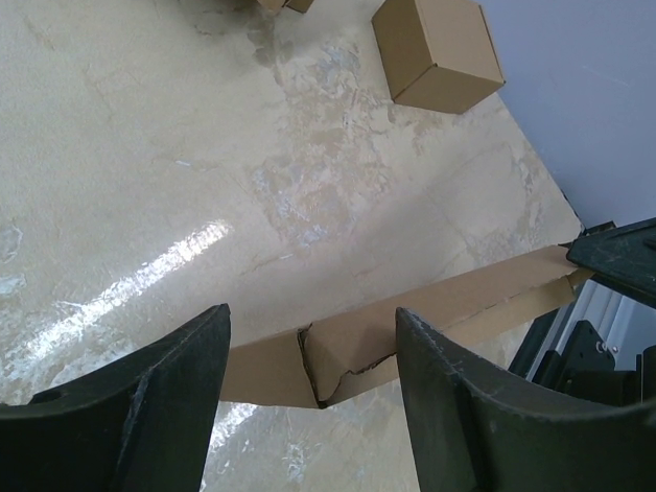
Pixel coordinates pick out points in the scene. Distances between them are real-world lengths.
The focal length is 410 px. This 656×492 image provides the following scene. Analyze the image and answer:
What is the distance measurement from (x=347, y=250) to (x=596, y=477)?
0.30 m

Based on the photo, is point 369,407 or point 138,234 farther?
point 369,407

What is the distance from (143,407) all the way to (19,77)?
26.4cm

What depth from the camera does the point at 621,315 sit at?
1.733ft

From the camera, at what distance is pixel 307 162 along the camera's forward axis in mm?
343

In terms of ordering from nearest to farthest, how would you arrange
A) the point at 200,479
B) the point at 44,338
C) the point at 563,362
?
1. the point at 200,479
2. the point at 44,338
3. the point at 563,362

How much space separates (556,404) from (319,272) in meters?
0.26

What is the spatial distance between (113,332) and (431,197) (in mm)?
305

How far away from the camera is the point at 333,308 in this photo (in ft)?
1.04

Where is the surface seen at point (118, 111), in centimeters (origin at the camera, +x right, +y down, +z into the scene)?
(-14.1, -9.1, 27.4)

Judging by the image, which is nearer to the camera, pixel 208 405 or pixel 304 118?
pixel 208 405

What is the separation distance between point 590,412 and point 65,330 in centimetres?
25.5

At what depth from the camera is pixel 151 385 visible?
83 mm

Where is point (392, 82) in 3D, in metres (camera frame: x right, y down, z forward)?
(0.066, -0.169, 0.418)

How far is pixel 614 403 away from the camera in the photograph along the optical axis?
1.189 feet

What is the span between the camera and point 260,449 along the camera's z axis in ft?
0.85

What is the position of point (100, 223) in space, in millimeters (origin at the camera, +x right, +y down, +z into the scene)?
(-139, -14, 250)

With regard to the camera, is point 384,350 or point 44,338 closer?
point 384,350

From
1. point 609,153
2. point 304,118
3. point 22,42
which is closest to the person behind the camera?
point 22,42

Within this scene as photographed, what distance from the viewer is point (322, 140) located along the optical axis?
14.07 inches

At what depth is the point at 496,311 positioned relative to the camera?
18.8cm

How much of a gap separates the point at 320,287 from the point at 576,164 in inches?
18.29

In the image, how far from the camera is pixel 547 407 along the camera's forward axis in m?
0.06
